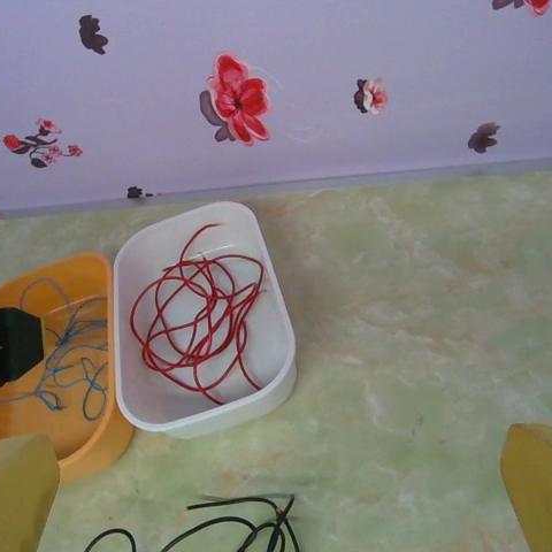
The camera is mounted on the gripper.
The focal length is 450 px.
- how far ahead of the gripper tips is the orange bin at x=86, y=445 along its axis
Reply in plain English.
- Along where the gripper points, the separation between its tips and the orange bin at x=86, y=445 is 20.5 cm.
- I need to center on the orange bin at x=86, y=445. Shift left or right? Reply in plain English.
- In this image, the orange bin at x=86, y=445 sits on the gripper's left.
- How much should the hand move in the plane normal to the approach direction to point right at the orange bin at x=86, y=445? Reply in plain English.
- To line the gripper up with the orange bin at x=86, y=445 in its own frame, it should move 15.2 cm to the left and 20.7 cm down.
